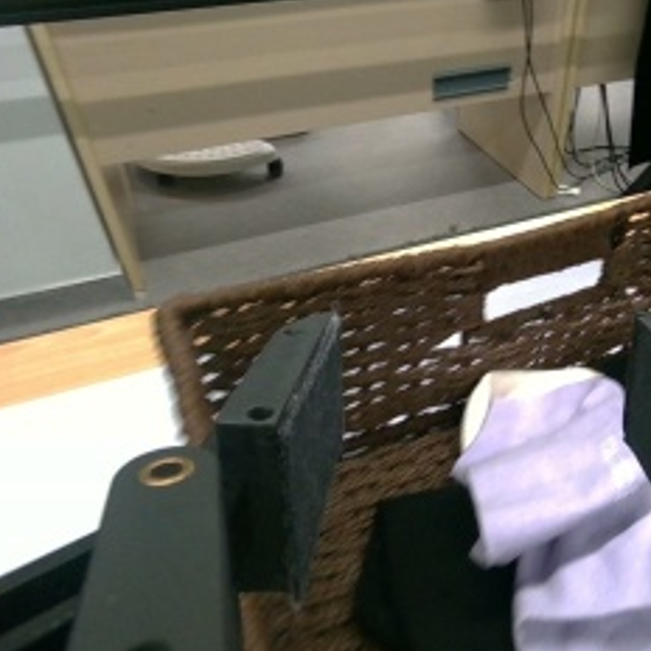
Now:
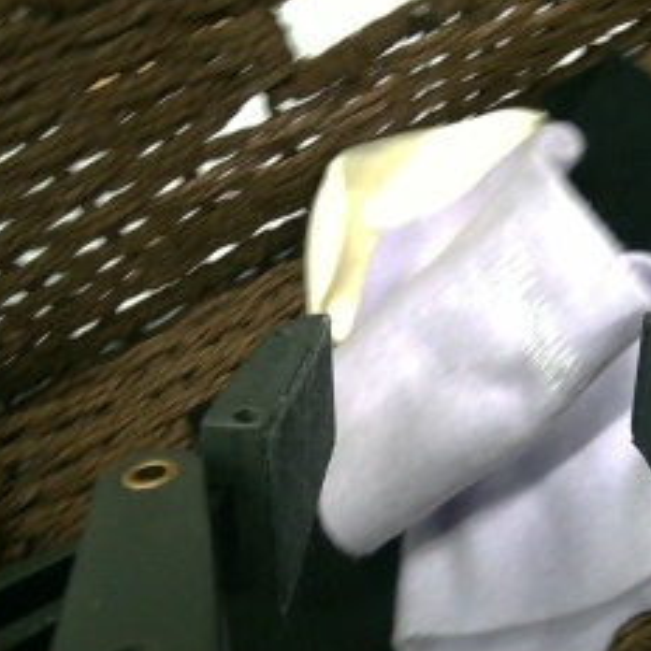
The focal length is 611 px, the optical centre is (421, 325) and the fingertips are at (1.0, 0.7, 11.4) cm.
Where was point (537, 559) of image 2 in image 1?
[600, 585]
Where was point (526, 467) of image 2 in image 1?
[593, 540]
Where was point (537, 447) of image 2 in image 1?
[600, 528]
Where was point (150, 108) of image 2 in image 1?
[413, 327]
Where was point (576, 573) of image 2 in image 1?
[623, 592]
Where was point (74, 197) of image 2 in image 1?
[362, 362]
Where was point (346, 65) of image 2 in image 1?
[504, 327]
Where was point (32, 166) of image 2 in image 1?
[354, 341]
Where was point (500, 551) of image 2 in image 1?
[578, 580]
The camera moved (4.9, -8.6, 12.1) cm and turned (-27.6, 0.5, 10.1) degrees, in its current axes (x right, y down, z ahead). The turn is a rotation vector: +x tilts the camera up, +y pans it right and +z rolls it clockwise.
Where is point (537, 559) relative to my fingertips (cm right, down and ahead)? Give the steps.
In image 1: (600, 585)
Lens distortion: small
Corrected for the turn = (600, 585) rotated by (27.6, -0.5, -10.1) degrees = (597, 246)
Shift in y = 246 - 559 = -313 px
Pixels from centre = 246 - 325 = -79 px
Depth = (focal length * move down - pixels from centre * move ahead) / shift = (611 * (-8.6) - (-79) * 12.1) / (-313) = (-5254.6 - (-955.9)) / (-313) = -4298.7 / (-313) = 13.7 cm
Right of the camera = (x - centre x) * depth / focal length = (537 - 421) * 13.7 / 611 = 2.6 cm
Down from the camera = (y - centre y) * depth / focal length = (559 - 325) * 13.7 / 611 = 5.2 cm
Offset = (right, down, depth) - fingertips = (2.6, 5.2, 13.7) - (1.0, 0.7, 11.4) = (1.6, 4.5, 2.3) cm
Between the fingers? no
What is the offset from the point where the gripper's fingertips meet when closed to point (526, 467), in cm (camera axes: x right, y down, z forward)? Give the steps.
In image 1: (593, 540)
Lens distortion: small
Corrected for the turn = (593, 540) rotated by (27.6, -0.5, -10.1) degrees = (589, 207)
Shift in y = 207 - 467 = -260 px
Pixels from centre = 207 - 325 = -118 px
Depth = (focal length * move down - pixels from centre * move ahead) / shift = (611 * (-8.6) - (-118) * 12.1) / (-260) = (-5254.6 - (-1427.8)) / (-260) = -3826.8 / (-260) = 14.7 cm
Right of the camera = (x - centre x) * depth / focal length = (526 - 421) * 14.7 / 611 = 2.5 cm
Down from the camera = (y - centre y) * depth / focal length = (467 - 325) * 14.7 / 611 = 3.4 cm
Offset = (right, down, depth) - fingertips = (2.5, 3.4, 14.7) - (1.0, 0.7, 11.4) = (1.5, 2.7, 3.3) cm
Between the fingers? no
